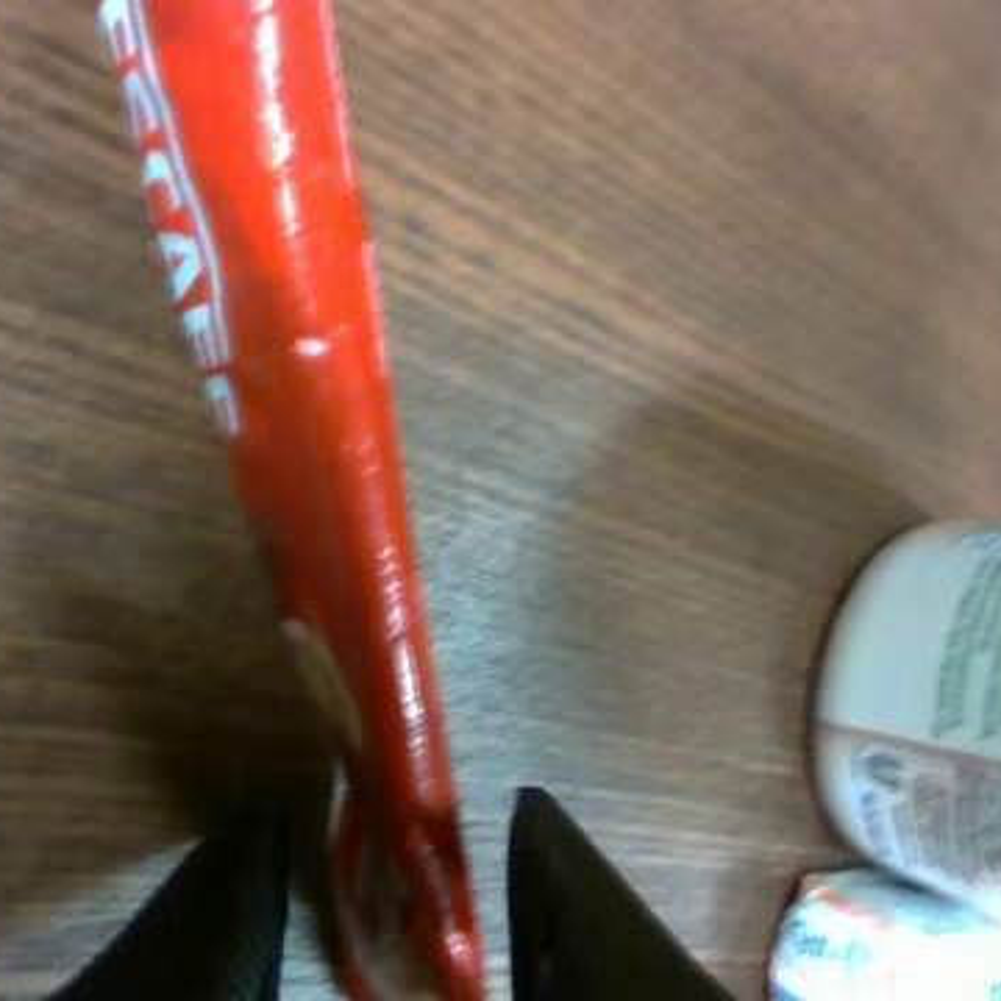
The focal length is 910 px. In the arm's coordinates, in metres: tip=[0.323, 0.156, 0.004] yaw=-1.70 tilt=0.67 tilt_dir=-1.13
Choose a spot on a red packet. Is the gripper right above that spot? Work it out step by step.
Red packet: at (223, 59)
Going straight down, the gripper lands at: (369, 811)
Error right in the picture ≈ -0.014 m
Error up in the picture ≈ 0.078 m
Picture right, in the arm's axes = (cos(yaw), sin(yaw)) = (cos(-1.70), sin(-1.70)) = (-0.129, -0.992)
Picture up, in the arm's axes = (-sin(yaw), cos(yaw)) = (0.992, -0.129)
Move = error right × picture right + error up × picture up = -0.014 × (-0.129, -0.992) + 0.078 × (0.992, -0.129) = (0.079, 0.004) m
Goal = tip + move = (0.323, 0.156) + (0.079, 0.004) = (0.402, 0.160) m
Distance to move = √(0.079² + 0.004²) = 0.079 m
Lined up (within 0.02 m)? 0.079 ≥ 0.02, so no
